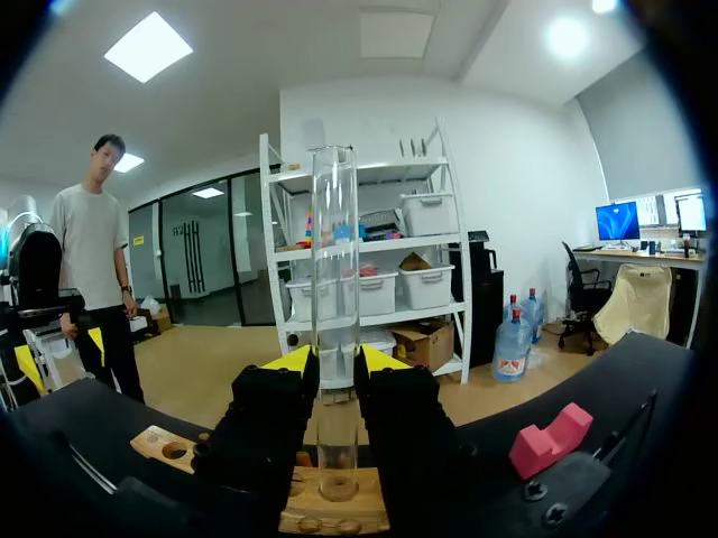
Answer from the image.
3D distance between point (255, 89) and point (330, 136) = 3.4 feet
farther from lens, point (255, 89) or point (171, 168) = Point (171, 168)
measured depth of point (417, 64) = 4.8 feet
